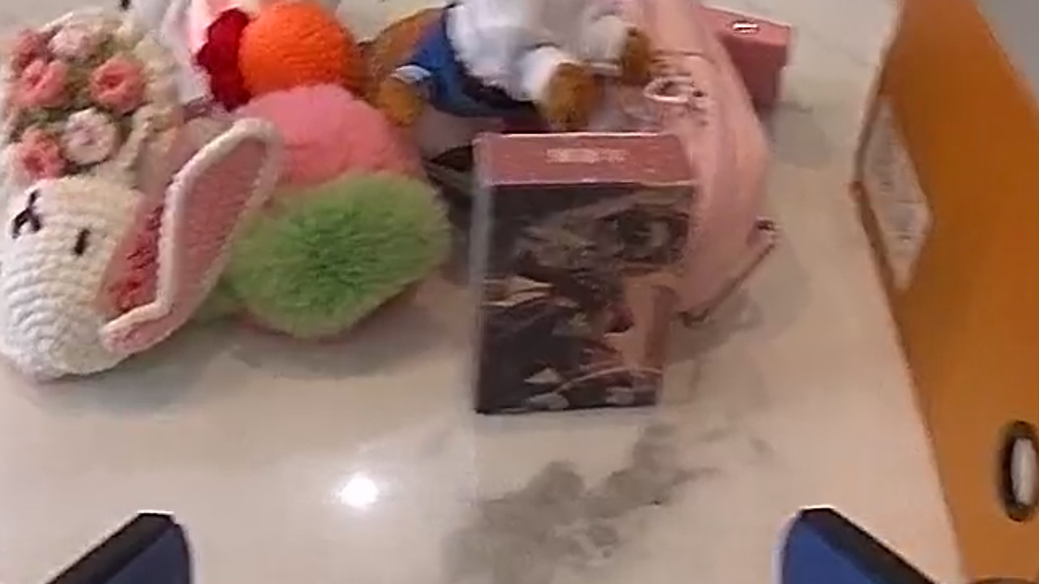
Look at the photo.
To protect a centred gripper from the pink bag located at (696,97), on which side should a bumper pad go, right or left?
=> right
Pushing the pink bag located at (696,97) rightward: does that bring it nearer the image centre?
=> no
